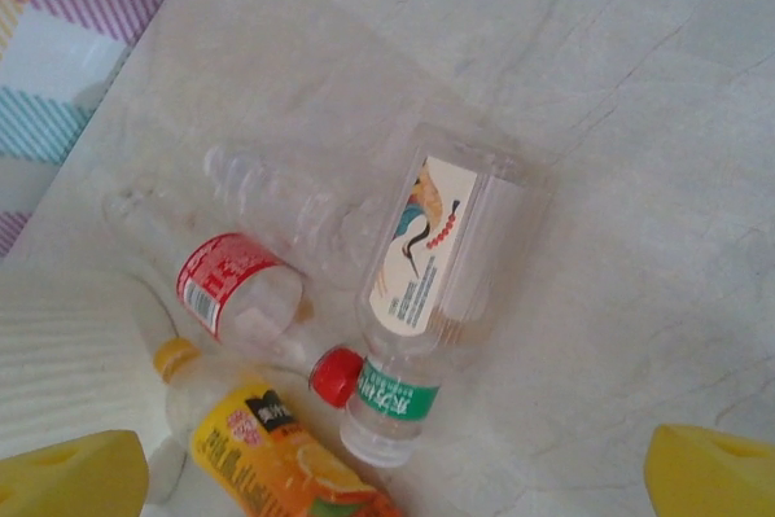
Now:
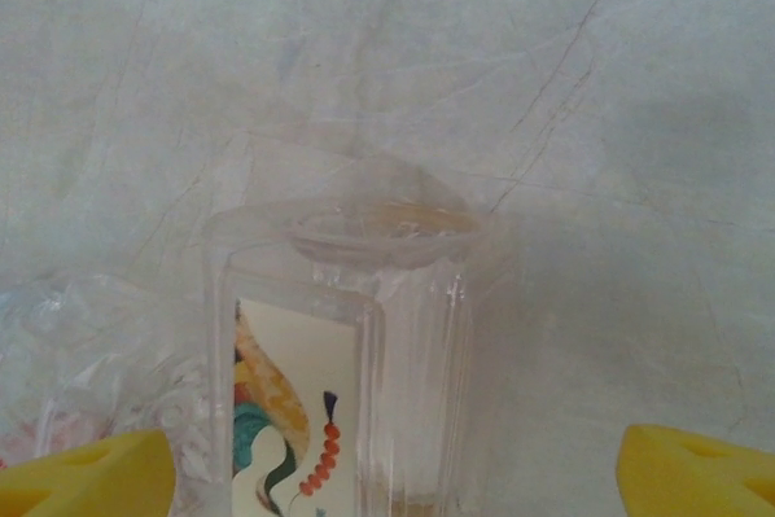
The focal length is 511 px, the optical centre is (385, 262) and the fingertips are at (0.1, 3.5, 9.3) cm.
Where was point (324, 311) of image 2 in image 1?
[465, 166]
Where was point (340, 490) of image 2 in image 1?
[446, 246]
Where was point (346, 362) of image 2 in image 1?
[469, 188]
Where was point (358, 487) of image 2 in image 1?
[456, 244]
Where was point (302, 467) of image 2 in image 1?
[431, 234]
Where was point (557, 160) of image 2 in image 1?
[586, 149]
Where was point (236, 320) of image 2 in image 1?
[422, 165]
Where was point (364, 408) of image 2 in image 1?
[469, 209]
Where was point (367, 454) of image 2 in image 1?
[464, 230]
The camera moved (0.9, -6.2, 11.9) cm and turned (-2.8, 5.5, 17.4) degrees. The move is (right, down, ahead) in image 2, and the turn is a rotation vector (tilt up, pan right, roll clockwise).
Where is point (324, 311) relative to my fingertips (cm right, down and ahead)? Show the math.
In image 1: (465, 166)
Lens distortion: small
Without the rotation = (465, 166) rotated by (2.8, -5.5, -17.4) degrees = (381, 129)
Disparity in y = 129 - 311 = -182 px
Pixels from centre = 129 - 262 = -133 px
Depth = (focal length * move down - pixels from centre * move ahead) / disparity = (511 * (-6.2) - (-133) * 11.9) / (-182) = (-3168.2 - (-1582.7)) / (-182) = -1585.5 / (-182) = 8.7 cm
Right of the camera = (x - centre x) * depth / focal length = (324 - 385) * 8.7 / 511 = -1.0 cm
Down from the camera = (y - centre y) * depth / focal length = (311 - 262) * 8.7 / 511 = 0.8 cm
From the fingertips = (right, down, depth) - fingertips = (-1.0, 0.8, 8.7) - (0.1, 3.5, 9.3) = (-1.1, -2.7, -0.6) cm
Would the fingertips close on that exact spot? no
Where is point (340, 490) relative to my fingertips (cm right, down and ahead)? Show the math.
In image 1: (446, 246)
Lens distortion: small
Without the rotation = (446, 246) rotated by (2.8, -5.5, -17.4) degrees = (386, 211)
Disparity in y = 211 - 490 = -279 px
Pixels from centre = 211 - 262 = -51 px
Depth = (focal length * move down - pixels from centre * move ahead) / disparity = (511 * (-6.2) - (-51) * 11.9) / (-279) = (-3168.2 - (-606.9)) / (-279) = -2561.3 / (-279) = 9.2 cm
Right of the camera = (x - centre x) * depth / focal length = (340 - 385) * 9.2 / 511 = -0.8 cm
Down from the camera = (y - centre y) * depth / focal length = (490 - 262) * 9.2 / 511 = 4.1 cm
From the fingertips = (right, down, depth) - fingertips = (-0.8, 4.1, 9.2) - (0.1, 3.5, 9.3) = (-0.9, 0.6, -0.1) cm
Would the fingertips close on that exact spot? yes
